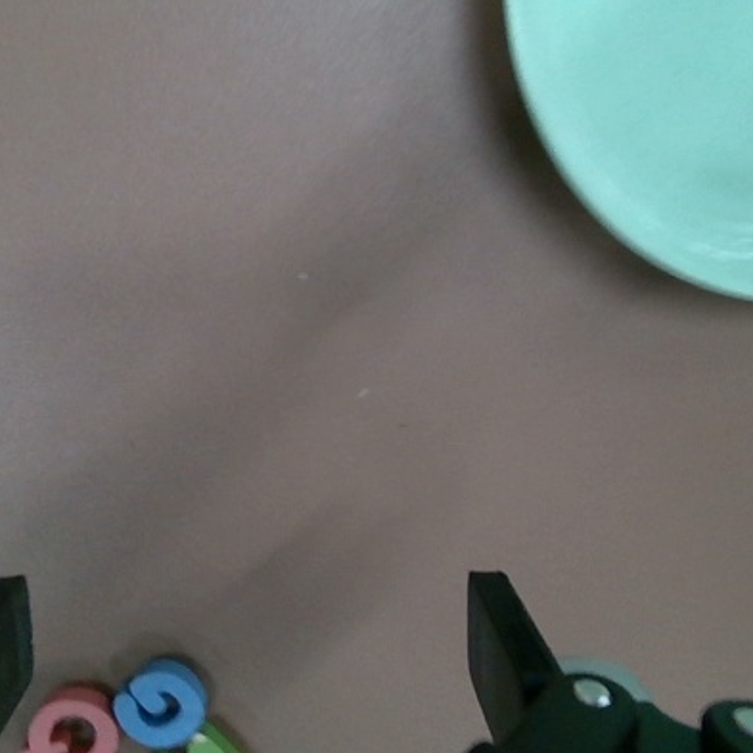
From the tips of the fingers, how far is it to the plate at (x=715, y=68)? 21.0 centimeters
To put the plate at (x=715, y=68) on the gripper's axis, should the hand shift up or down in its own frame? up
